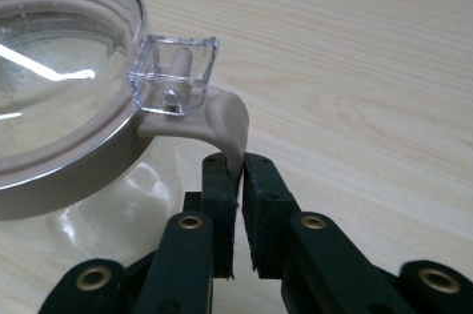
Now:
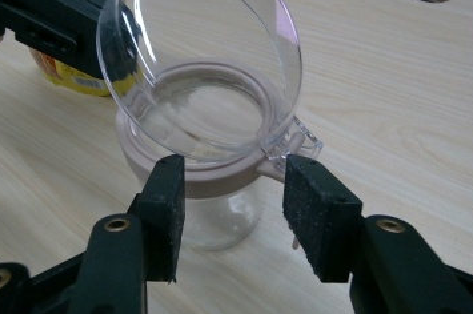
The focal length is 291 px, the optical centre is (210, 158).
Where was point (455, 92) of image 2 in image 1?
[393, 52]
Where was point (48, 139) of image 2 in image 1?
out of view
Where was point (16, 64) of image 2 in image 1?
out of view
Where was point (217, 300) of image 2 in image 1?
out of view
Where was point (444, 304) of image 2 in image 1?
on the gripper
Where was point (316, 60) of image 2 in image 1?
[239, 22]
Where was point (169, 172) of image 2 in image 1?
on the gripper
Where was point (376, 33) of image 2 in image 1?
out of view
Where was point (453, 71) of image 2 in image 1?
[390, 28]
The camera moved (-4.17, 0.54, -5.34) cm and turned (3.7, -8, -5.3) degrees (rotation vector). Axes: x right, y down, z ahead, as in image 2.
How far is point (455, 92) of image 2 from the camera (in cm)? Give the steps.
In image 1: (393, 52)
Lens distortion: small
Corrected for the turn = (393, 52) rotated by (-3.7, 8, 5.3) degrees = (460, 83)
Shift in y = 83 - 92 = -9 px, too small to triangulate
Estimated depth ~ 26.8 cm
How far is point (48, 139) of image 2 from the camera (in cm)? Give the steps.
In image 1: out of view, so can't triangulate
Estimated depth ~ 25.6 cm
